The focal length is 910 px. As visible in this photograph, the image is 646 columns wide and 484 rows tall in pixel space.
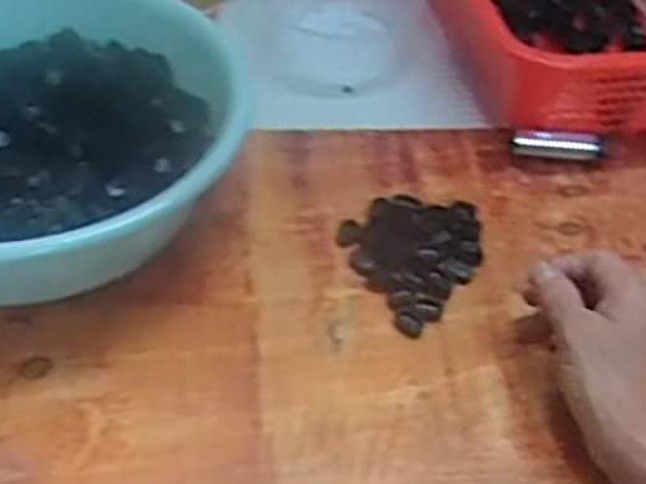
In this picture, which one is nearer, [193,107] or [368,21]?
[193,107]

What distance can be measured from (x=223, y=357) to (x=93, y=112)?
229 millimetres

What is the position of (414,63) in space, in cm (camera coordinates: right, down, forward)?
(7.9, -15.4, 78.7)

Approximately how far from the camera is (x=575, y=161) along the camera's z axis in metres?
0.721

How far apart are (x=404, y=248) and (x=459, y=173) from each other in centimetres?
10.2

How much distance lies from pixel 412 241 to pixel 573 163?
17.2cm

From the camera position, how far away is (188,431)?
530 millimetres

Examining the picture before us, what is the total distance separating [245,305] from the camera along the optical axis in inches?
23.64

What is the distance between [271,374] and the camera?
56.1 cm

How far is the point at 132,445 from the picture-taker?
52.1 centimetres

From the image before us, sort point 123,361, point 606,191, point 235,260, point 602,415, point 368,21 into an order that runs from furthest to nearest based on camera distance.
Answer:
point 368,21 > point 606,191 > point 235,260 > point 123,361 > point 602,415

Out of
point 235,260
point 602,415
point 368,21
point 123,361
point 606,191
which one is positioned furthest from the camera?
point 368,21

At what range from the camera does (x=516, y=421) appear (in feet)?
1.805

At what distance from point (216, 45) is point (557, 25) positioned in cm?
34.4

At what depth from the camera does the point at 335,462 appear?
1.723 ft

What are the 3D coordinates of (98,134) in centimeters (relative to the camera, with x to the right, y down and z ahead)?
(-16.3, -7.8, 66.4)

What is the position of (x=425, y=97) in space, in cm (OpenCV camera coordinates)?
(8.8, -12.4, 78.6)

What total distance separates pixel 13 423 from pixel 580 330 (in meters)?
0.326

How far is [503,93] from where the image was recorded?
743 mm

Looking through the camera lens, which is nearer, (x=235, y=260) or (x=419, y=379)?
(x=419, y=379)

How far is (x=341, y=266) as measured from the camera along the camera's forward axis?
62.8 cm

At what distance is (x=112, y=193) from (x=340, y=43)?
274 mm
